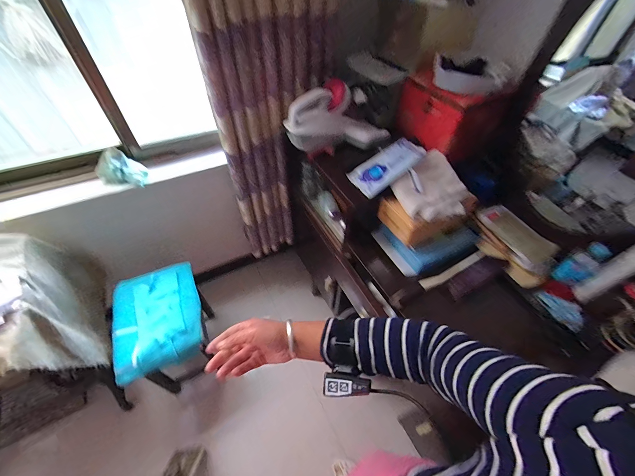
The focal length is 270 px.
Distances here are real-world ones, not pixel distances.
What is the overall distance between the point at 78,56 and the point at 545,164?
1558 mm

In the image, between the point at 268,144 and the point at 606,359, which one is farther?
the point at 268,144

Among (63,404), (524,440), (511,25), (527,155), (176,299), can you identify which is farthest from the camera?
(63,404)

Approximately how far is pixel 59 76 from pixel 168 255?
1.02 metres

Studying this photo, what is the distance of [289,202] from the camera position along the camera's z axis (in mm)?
1295

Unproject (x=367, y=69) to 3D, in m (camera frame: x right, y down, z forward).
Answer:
(0.167, -0.561, 0.906)

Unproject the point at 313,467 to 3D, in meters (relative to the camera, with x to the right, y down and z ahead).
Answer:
(-0.019, 0.941, 1.119)

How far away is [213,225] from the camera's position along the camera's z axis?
1.51m

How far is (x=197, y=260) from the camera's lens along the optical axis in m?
1.51

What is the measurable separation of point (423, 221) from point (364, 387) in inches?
18.95

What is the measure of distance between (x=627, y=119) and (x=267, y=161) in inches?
85.98

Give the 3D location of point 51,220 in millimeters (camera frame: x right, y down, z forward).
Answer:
(-1031, -70, 1056)

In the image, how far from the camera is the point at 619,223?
923 millimetres

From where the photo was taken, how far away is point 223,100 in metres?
0.87

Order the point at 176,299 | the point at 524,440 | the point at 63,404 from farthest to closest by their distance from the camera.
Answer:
1. the point at 63,404
2. the point at 176,299
3. the point at 524,440

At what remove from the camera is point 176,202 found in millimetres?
1392

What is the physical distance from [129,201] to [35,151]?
737 millimetres

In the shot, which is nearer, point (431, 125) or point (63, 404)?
point (431, 125)

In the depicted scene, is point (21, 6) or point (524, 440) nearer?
point (524, 440)

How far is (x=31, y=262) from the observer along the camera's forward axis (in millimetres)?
862

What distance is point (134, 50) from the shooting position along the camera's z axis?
1362 millimetres

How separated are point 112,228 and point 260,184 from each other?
0.72m

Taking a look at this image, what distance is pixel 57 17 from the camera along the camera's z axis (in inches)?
29.93
